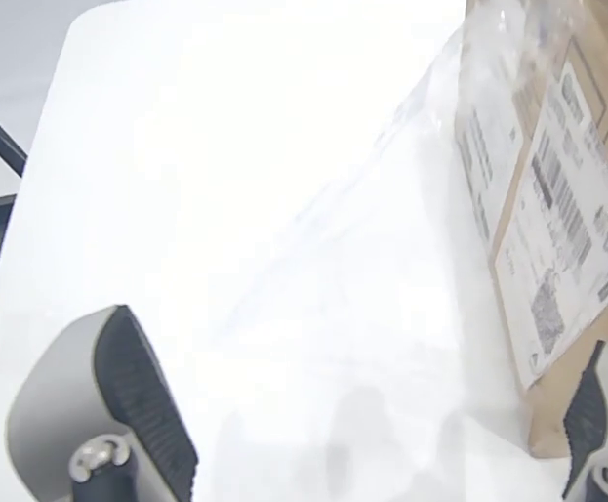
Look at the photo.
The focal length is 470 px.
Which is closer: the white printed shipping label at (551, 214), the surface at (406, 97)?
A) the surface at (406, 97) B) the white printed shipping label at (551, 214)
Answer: B
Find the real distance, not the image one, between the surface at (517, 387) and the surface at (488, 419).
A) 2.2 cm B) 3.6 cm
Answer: A
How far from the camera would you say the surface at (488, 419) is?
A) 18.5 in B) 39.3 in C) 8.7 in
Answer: C
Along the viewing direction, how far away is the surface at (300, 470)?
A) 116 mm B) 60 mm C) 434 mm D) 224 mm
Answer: D
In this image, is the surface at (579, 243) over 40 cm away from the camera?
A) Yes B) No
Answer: B
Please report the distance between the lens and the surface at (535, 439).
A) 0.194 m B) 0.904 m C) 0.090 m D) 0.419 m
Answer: A
